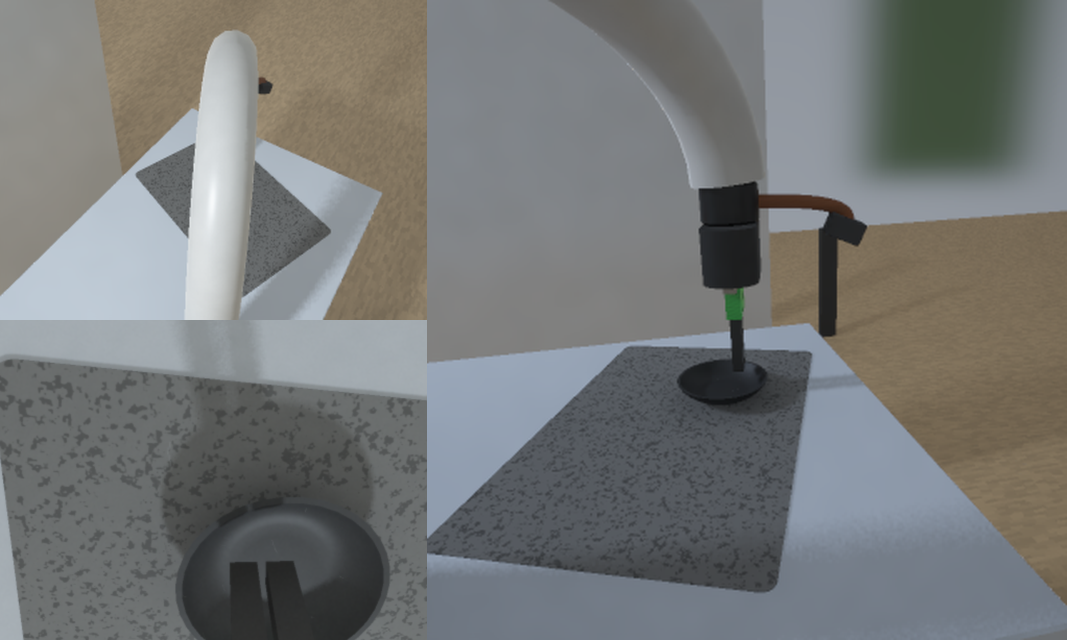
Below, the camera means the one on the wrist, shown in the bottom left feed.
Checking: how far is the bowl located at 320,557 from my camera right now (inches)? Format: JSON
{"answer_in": 7.6}
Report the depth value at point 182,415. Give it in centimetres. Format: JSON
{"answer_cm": 16.6}
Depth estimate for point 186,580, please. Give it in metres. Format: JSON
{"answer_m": 0.182}
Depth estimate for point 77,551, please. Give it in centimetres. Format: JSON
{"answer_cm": 19.6}
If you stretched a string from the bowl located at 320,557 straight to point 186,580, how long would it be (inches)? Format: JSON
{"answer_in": 2.7}
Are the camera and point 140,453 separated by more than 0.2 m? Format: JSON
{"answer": false}
